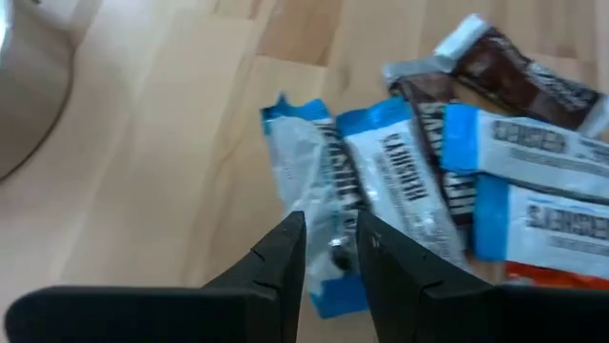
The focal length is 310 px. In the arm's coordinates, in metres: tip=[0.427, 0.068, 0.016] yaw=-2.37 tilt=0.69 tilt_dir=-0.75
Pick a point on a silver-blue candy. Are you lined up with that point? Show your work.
Silver-blue candy: at (310, 181)
Spot straight below the gripper: (334, 232)
Gap right in the picture ≈ -0.009 m
Gap up in the picture ≈ 0.020 m
Picture right, in the arm's axes = (cos(yaw), sin(yaw)) = (cos(-2.37), sin(-2.37)) = (-0.717, -0.697)
Picture up, in the arm's axes = (-sin(yaw), cos(yaw)) = (0.697, -0.717)
Move = gap right · picture right + gap up · picture up = -0.009 · (-0.717, -0.697) + 0.020 · (0.697, -0.717) = (0.020, -0.008) m
Target = tip + move = (0.427, 0.068) + (0.020, -0.008) = (0.447, 0.060) m
Length of the move = √(0.020² + (-0.008)²) = 0.022 m
Lined up (within 0.02 m)? 0.022 ≥ 0.02, so no
